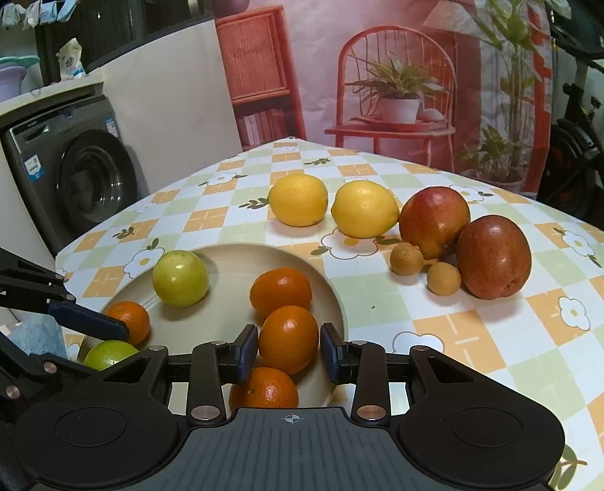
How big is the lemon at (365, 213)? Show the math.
Real size ≈ 5.5 cm
Edge pixels: (352, 181), (375, 236)
Size in the image = √((375 - 352)² + (236 - 181)²) = 60 px
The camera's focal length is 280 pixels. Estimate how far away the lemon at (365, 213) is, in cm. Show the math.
Distance from the camera = focal length · real size / size in the image = 280 · 5.5 / 60 = 25.7 cm
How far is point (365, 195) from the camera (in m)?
0.242
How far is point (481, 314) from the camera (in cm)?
17.3
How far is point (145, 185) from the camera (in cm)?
124.9
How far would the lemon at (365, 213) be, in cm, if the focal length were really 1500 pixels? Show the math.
Distance from the camera = focal length · real size / size in the image = 1500 · 5.5 / 60 = 137.5 cm
